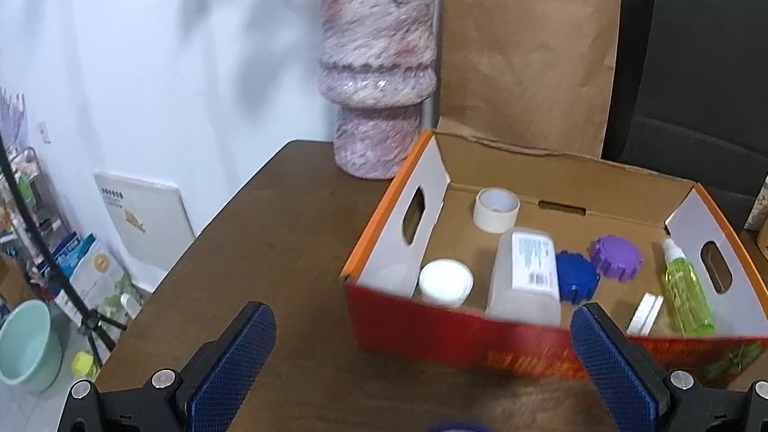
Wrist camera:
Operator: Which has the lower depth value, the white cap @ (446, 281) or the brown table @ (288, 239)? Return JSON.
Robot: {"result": "white cap"}
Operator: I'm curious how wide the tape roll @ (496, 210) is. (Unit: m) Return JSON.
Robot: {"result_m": 0.043}
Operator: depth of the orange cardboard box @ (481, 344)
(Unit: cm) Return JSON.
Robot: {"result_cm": 18.8}
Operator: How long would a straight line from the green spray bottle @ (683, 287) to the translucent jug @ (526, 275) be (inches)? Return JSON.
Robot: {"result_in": 7.3}
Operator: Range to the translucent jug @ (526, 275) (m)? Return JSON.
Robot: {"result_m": 0.199}
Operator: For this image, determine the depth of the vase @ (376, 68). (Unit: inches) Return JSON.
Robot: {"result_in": 12.4}
